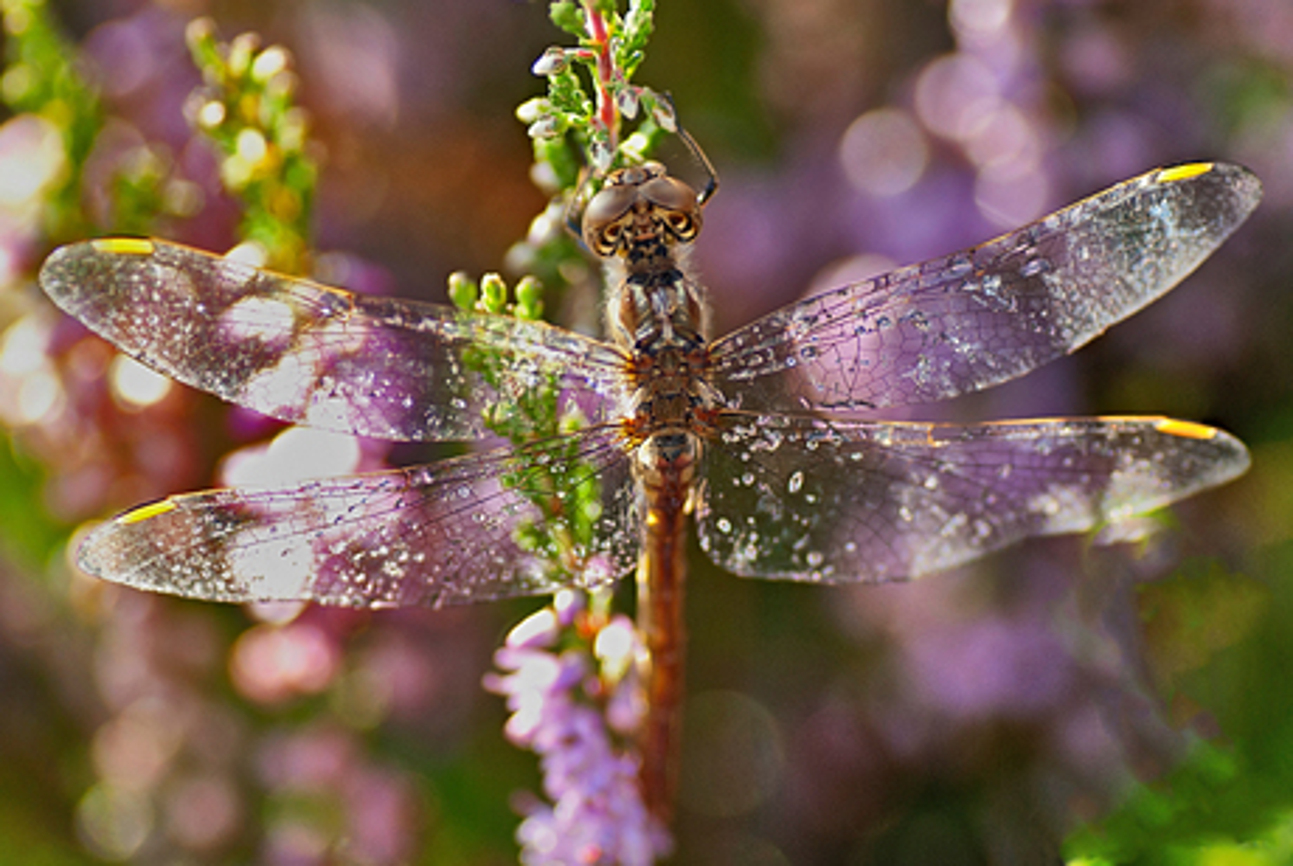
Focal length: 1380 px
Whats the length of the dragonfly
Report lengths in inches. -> Taking its longest dimension, the dragonfly measures about 2.1 inches.
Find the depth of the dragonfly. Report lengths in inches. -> Seen from the camera, the dragonfly lies at a depth of 2.6 inches.
